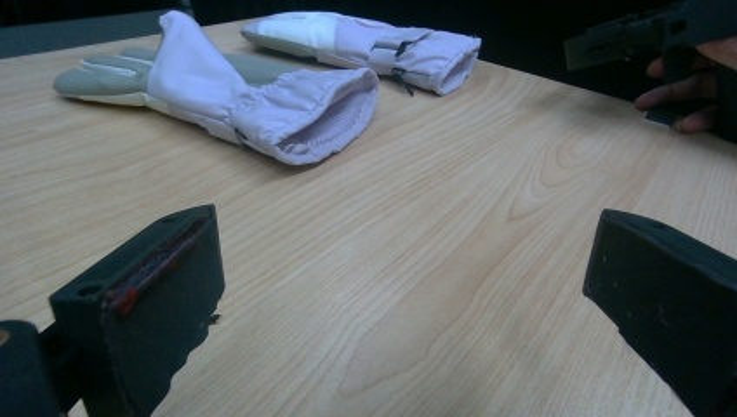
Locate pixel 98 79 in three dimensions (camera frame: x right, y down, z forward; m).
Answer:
(-0.204, -0.098, 0.282)

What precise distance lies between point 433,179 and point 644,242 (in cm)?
16.1

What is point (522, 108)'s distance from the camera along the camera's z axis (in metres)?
0.326

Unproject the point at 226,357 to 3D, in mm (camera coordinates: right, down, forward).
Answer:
(-51, 54, 136)

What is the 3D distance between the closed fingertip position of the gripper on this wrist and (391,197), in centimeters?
10.4

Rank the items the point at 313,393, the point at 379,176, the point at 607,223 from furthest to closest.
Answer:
the point at 379,176 > the point at 313,393 > the point at 607,223

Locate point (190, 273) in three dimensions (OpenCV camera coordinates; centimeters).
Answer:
(-3.6, 1.3, 7.6)

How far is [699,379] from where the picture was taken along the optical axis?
6.5 cm

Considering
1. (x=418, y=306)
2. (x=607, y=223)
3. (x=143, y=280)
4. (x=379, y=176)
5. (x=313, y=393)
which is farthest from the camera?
(x=379, y=176)

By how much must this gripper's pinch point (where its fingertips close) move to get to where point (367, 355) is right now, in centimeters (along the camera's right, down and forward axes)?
(-1.0, 4.7, 2.5)

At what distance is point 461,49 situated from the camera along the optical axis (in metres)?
0.347

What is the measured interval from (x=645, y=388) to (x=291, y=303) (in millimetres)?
135

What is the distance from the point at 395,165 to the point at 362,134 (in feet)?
0.153

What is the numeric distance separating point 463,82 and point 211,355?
32.5cm

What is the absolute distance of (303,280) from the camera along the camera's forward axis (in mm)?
165

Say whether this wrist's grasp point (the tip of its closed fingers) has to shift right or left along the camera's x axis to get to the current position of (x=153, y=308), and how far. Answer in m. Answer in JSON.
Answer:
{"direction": "left", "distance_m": 0.046}

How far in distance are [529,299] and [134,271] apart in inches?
5.95

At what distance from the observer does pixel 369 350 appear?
141mm

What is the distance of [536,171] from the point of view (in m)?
0.247

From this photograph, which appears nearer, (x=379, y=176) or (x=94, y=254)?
(x=94, y=254)

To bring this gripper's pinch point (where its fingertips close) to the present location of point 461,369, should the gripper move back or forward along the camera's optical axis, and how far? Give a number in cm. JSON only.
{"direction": "forward", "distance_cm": 2.3}

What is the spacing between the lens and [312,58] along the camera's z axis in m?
0.406

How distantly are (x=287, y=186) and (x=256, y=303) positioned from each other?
0.273ft

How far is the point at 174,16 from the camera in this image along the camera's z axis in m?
0.292

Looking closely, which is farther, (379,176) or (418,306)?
(379,176)

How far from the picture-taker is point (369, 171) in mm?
238

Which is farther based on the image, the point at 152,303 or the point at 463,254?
the point at 463,254
